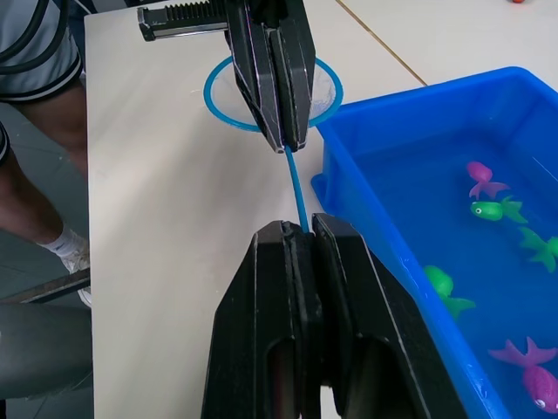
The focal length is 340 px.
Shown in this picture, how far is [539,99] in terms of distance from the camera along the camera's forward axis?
25.8cm

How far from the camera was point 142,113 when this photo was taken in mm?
359

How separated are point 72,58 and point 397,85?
57.4 centimetres

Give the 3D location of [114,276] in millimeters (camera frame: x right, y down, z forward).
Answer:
(-121, 51, 249)

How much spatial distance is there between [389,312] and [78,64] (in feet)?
2.468

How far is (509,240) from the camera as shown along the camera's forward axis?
0.242 meters

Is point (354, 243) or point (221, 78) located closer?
point (354, 243)

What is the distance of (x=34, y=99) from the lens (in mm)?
621

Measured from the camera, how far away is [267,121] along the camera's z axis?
0.129 meters

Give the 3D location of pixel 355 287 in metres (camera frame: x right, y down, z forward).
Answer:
(0.014, 0.015, 0.063)

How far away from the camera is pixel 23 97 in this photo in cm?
60.7

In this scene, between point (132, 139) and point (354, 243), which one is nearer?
point (354, 243)

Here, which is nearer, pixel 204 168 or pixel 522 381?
pixel 522 381

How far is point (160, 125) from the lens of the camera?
0.346 meters

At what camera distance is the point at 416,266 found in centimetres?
17.4

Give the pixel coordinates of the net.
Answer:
[298,200]

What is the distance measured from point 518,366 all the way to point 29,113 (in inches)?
32.75

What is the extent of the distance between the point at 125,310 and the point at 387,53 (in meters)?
0.395
